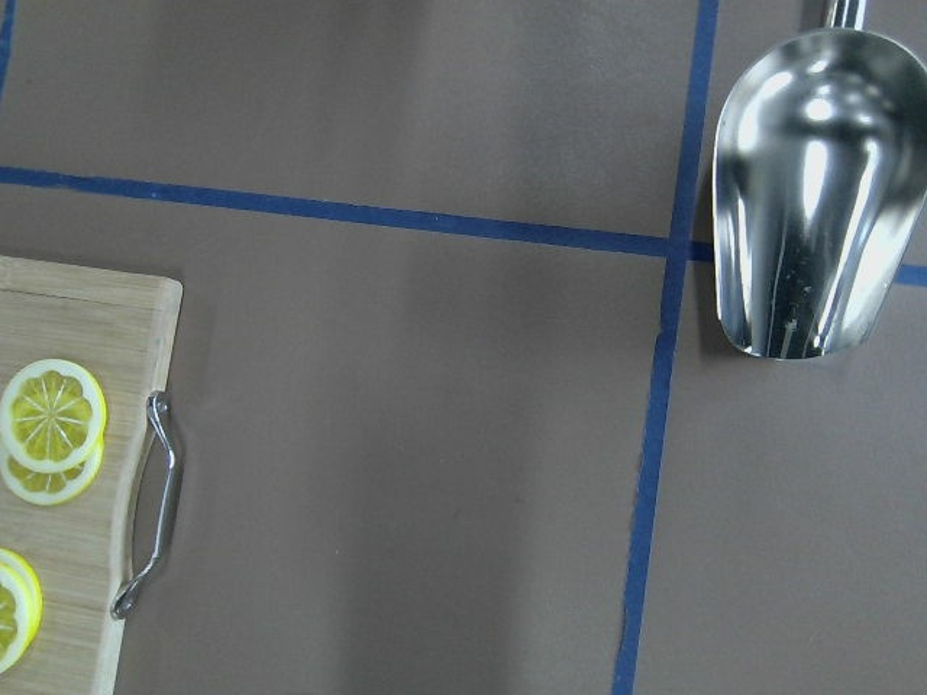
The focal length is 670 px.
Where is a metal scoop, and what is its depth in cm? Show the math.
Pixel: (821, 129)
Edges: (820, 29), (820, 354)
Apparent span = 354 - 29 = 325 px
Real span ≈ 14.3 cm
Distance = focal length × real span / apparent span = 670 × 14.3 / 325 = 29.5 cm
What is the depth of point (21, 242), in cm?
37.5
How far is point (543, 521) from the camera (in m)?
0.332
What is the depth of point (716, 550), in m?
0.322
